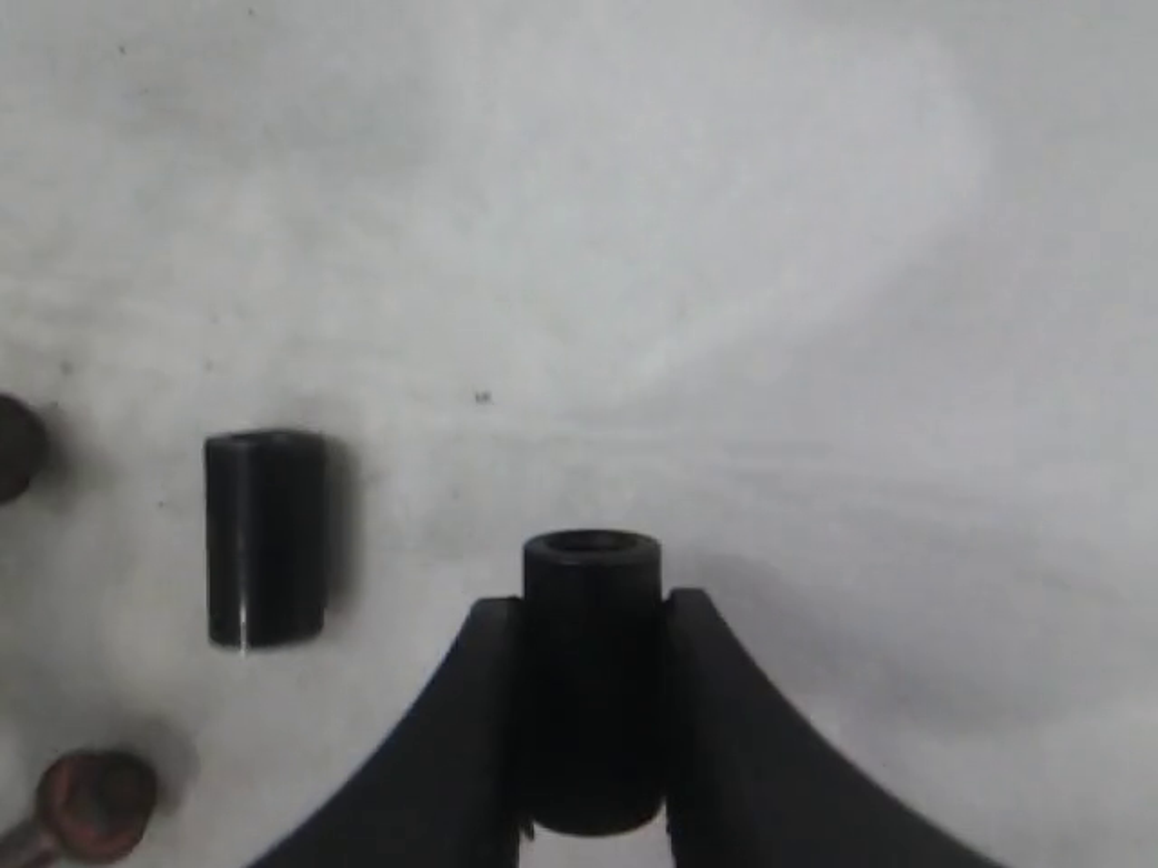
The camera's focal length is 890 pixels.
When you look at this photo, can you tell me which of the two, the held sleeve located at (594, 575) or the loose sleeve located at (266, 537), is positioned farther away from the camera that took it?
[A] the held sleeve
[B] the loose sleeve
B
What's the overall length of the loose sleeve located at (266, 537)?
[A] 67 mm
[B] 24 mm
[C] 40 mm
C
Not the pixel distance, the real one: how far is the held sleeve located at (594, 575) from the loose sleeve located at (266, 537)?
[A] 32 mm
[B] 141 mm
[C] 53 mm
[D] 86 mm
D
